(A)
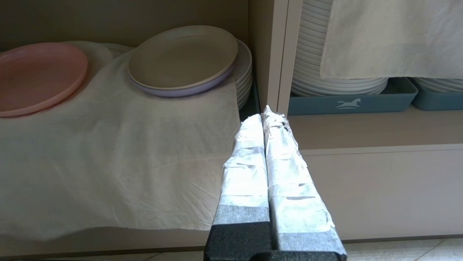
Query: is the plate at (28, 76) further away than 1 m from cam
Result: No
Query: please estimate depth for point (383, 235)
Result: That's 0.627 m.
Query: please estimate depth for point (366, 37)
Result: The depth is 0.375 m.
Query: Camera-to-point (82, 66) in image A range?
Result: About 0.470 m from the camera.
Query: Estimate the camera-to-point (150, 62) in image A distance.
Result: The depth is 0.470 m.
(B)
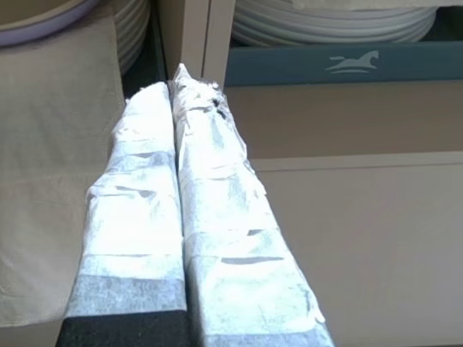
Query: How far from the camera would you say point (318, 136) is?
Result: Roughly 0.454 m from the viewpoint.
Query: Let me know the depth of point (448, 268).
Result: 0.598 m, roughly.
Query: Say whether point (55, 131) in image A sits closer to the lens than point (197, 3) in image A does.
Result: Yes
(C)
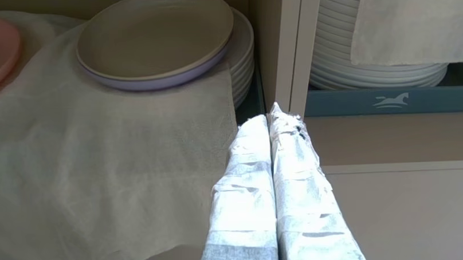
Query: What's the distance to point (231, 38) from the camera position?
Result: 0.448 m, roughly.
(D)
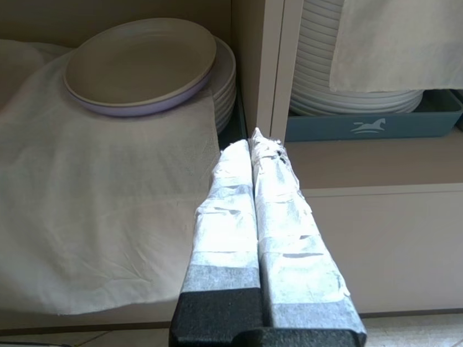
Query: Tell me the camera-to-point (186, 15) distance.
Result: I'd estimate 0.588 m.
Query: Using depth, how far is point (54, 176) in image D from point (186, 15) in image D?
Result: ~0.357 m
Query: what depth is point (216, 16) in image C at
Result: Looks like 0.465 m.
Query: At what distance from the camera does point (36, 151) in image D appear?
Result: Estimated at 0.388 m.
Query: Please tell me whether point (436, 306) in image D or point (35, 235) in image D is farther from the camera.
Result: Point (436, 306) in image D, by depth.
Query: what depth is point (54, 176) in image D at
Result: Looks like 0.388 m.
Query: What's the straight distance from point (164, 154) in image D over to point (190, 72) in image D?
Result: Roughly 0.111 m.
